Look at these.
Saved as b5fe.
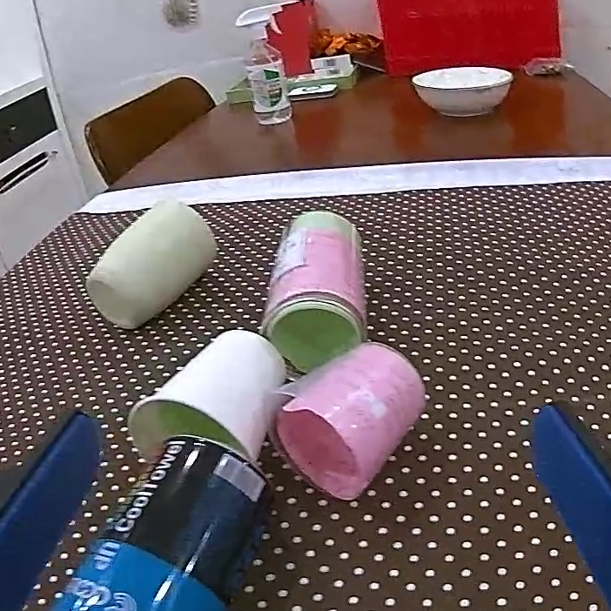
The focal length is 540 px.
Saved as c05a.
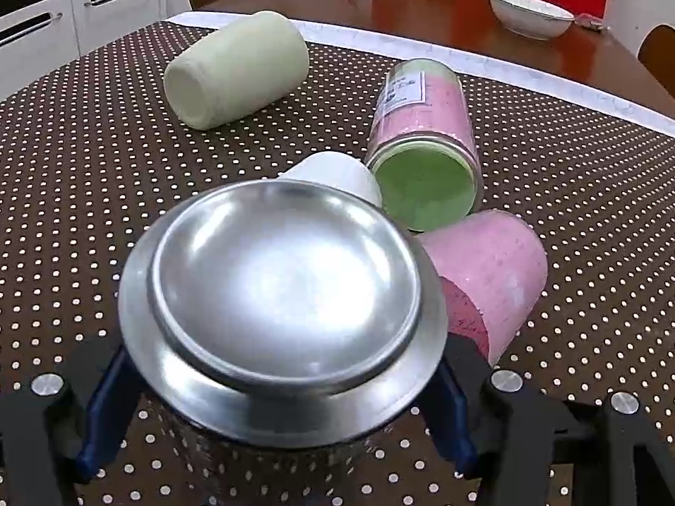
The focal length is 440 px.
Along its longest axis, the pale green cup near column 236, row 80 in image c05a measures 121 millimetres.
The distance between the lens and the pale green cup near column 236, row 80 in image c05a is 310 millimetres.
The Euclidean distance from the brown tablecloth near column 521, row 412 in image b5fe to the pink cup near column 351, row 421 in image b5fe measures 117 millimetres.
